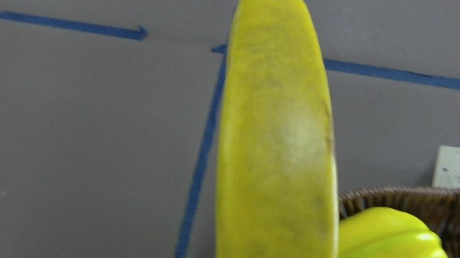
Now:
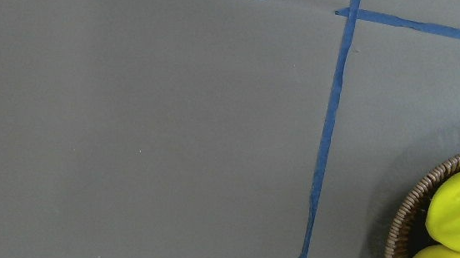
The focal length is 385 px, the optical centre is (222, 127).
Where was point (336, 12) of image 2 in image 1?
[212, 49]
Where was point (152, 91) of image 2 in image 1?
[23, 132]
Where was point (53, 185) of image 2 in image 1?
out of view
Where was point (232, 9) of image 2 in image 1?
[109, 51]
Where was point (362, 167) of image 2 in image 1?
hidden
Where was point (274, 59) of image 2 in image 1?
[146, 98]
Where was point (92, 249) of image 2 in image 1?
out of view
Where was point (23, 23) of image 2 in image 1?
out of view
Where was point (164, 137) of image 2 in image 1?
[27, 180]
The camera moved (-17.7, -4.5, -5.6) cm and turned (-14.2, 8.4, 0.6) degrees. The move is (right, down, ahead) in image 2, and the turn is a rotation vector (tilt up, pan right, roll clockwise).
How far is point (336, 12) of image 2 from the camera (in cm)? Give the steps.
In image 1: (212, 49)
Lens distortion: small
With the camera's turn undone = (212, 49) rotated by (14.2, -8.4, -0.6) degrees = (150, -60)
Disparity in x = 150 − 336 = -186 px
Pixels from centre = 150 − 222 = -72 px
Depth = (focal length × move right − pixels from centre × move ahead) / disparity = (385 × (-17.7) − (-72) × (-5.6)) / (-186) = (-6814.5 − 403.2) / (-186) = -7217.7 / (-186) = 38.8 cm
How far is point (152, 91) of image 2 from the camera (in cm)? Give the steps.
In image 1: (23, 132)
Lens distortion: small
With the camera's turn undone = (23, 132) rotated by (14.2, -8.4, -0.6) degrees = (-63, 33)
Disparity in x = -63 − 152 = -215 px
Pixels from centre = -63 − 222 = -285 px
Depth = (focal length × move right − pixels from centre × move ahead) / disparity = (385 × (-17.7) − (-285) × (-5.6)) / (-215) = (-6814.5 − 1596) / (-215) = -8410.5 / (-215) = 39.1 cm
